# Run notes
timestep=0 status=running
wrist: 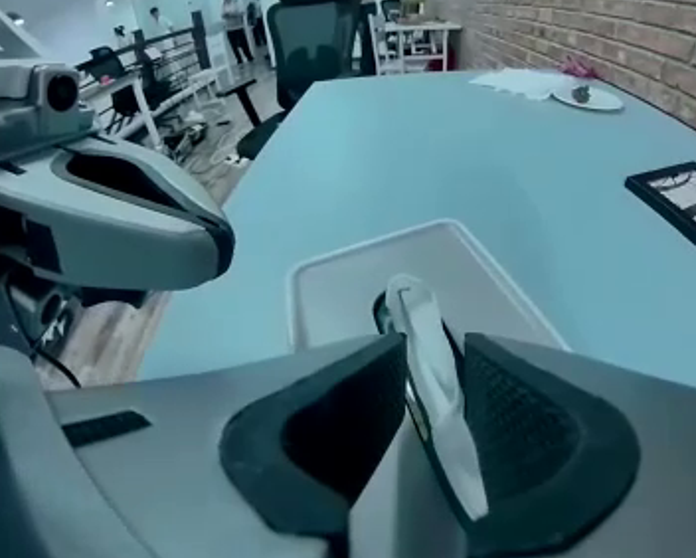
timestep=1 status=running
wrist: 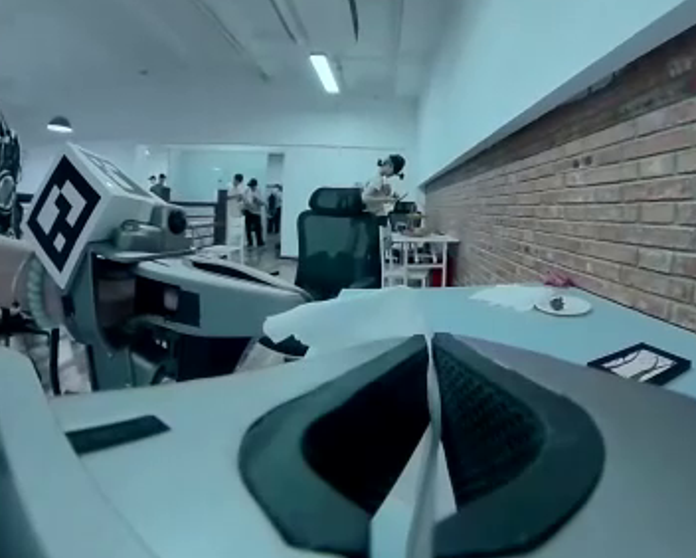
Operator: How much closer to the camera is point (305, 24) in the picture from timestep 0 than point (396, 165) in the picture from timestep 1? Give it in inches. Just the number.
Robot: 64.2
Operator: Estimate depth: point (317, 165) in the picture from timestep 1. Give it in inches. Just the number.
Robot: 193.6
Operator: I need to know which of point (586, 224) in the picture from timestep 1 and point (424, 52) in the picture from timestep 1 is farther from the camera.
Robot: point (424, 52) in the picture from timestep 1
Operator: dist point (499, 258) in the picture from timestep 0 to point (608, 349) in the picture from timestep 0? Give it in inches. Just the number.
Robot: 4.3
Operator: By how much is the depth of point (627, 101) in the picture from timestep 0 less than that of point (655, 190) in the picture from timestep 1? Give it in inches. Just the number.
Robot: 2.9
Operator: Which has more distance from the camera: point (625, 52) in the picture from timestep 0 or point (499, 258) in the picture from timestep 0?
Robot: point (625, 52) in the picture from timestep 0
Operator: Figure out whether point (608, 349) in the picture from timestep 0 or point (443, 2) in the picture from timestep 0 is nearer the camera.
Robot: point (608, 349) in the picture from timestep 0
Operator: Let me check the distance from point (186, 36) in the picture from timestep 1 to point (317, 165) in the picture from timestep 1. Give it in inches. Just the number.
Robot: 114.4
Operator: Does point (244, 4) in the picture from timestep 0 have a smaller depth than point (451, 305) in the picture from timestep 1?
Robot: no
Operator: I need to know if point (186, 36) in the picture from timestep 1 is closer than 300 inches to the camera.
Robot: yes
